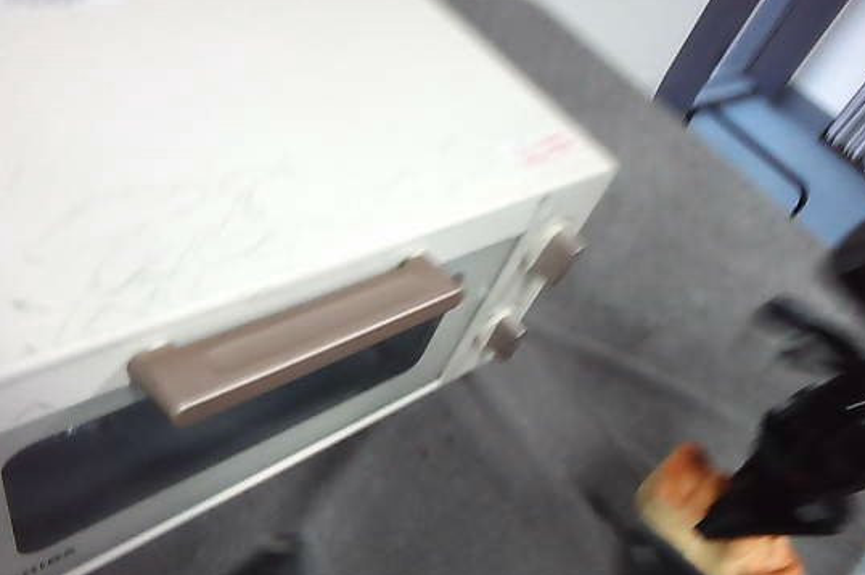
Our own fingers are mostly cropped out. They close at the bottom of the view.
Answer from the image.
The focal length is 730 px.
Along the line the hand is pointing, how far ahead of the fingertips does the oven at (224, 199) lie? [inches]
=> 7.0
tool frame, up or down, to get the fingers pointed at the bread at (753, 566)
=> down
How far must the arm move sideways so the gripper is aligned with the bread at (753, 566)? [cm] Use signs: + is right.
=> 18.0
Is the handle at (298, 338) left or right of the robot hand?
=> left
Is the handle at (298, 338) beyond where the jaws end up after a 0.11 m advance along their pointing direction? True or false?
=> True.
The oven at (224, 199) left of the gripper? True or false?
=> True.
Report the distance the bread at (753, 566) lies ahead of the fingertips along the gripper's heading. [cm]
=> 28.2
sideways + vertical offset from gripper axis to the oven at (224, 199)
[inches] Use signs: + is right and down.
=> (-3.6, -1.5)
